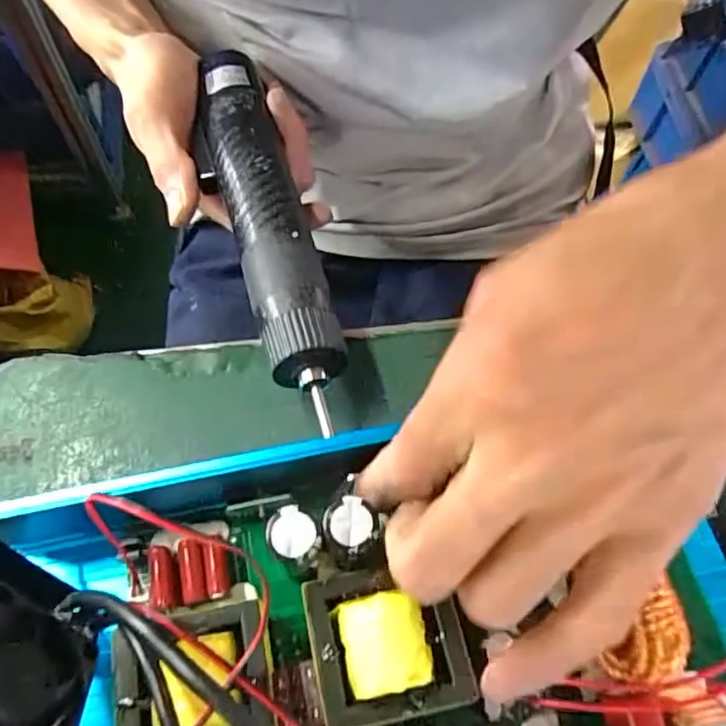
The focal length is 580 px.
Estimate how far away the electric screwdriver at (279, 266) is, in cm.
27.1
